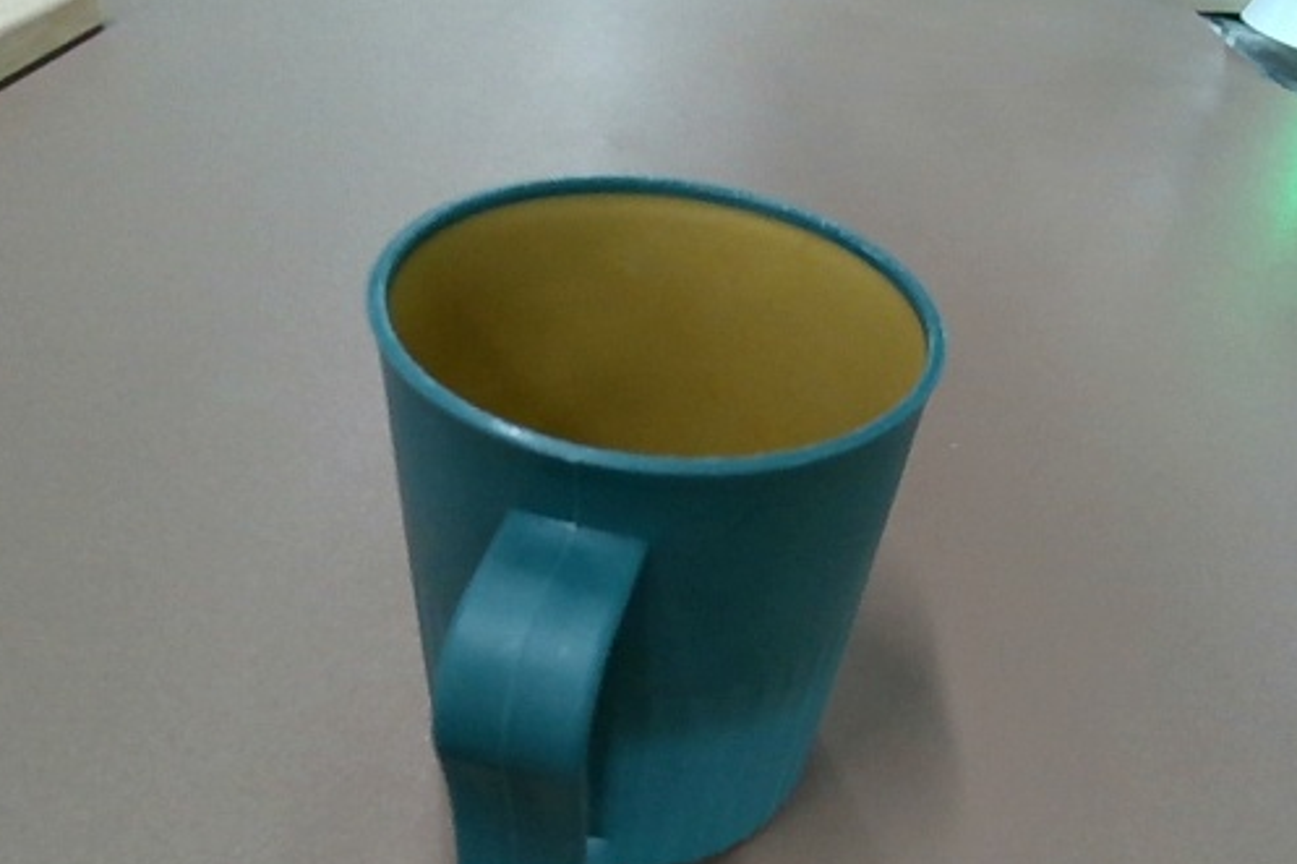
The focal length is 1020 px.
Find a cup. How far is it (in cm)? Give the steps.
Location: (664, 382)
Edge pixels: (635, 179), (730, 843)
Apparent size = √((730 - 635)² + (843 - 179)²) = 671 px
True size ≈ 11.4 cm
Depth = focal length · true size / apparent size = 1020 · 11.4 / 671 = 17.3 cm
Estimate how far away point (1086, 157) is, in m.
0.501
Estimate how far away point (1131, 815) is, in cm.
20.4
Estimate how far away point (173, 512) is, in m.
0.232
